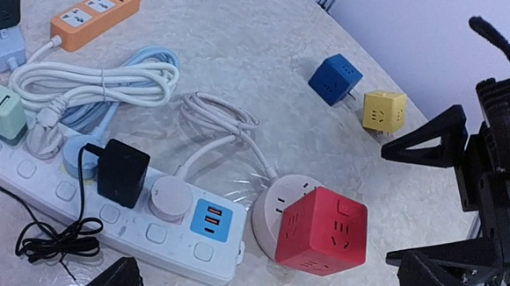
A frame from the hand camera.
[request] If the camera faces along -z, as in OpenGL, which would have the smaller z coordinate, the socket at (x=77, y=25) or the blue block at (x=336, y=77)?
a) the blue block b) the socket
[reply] a)
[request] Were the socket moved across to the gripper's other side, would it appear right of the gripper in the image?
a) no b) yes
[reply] b)
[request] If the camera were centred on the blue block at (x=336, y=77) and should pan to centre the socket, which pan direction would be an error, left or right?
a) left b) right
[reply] b)
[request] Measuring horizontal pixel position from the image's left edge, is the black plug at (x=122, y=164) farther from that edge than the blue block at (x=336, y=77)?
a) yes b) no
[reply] b)
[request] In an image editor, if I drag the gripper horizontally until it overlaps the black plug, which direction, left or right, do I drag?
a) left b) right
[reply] a)
